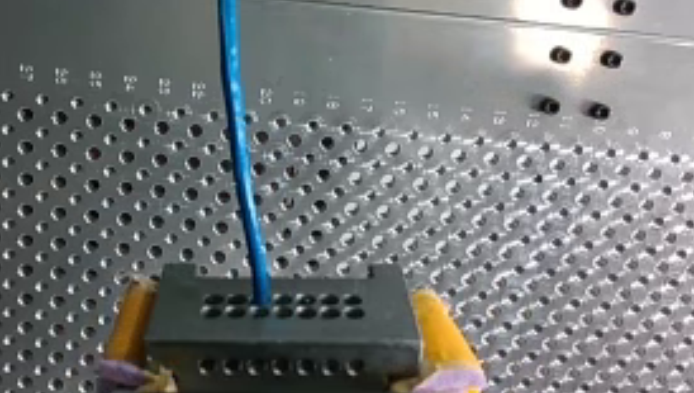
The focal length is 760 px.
Operator: depth from camera for pixel (201, 163)
Measure in cm.
Robot: Depth: 45.5 centimeters.
Operator: What is the depth value of pixel (391, 257), in cm?
Robot: Estimated at 49.0 centimeters.
Operator: Report the depth value at pixel (555, 90). Measure in cm.
Robot: 46.2 centimeters, roughly.
Operator: From this vantage point, how far off is pixel (452, 244), in cm?
Robot: Approximately 48.7 centimeters.
Operator: Camera distance of pixel (135, 206), in cm?
Robot: I'd say 45.9 centimeters.
